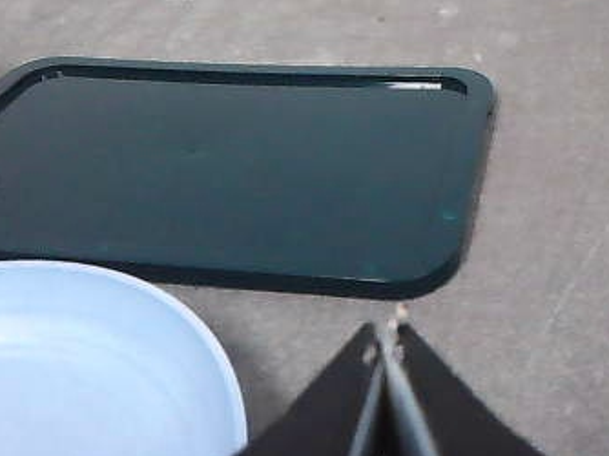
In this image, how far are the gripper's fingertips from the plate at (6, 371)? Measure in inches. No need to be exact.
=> 8 inches
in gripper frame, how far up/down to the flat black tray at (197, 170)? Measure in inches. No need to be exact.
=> down: 2 inches
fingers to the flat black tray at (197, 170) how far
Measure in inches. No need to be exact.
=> 10 inches
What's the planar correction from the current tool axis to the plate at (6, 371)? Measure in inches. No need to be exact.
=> left: 5 inches, down: 4 inches
